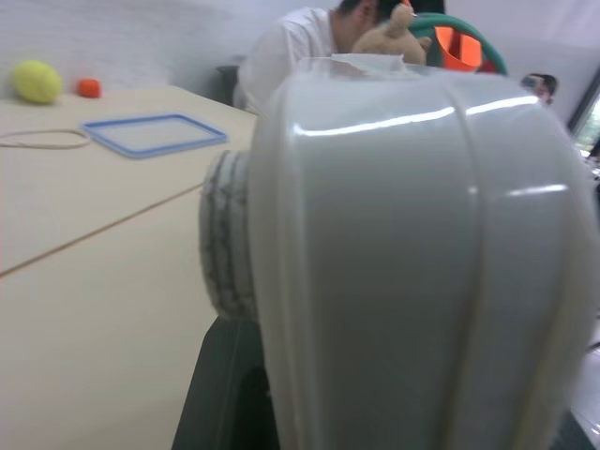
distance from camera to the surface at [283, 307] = 4.8 centimeters
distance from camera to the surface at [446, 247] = 4.7 centimeters
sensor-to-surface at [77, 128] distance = 59.9 centimeters
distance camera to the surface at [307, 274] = 4.6 centimeters
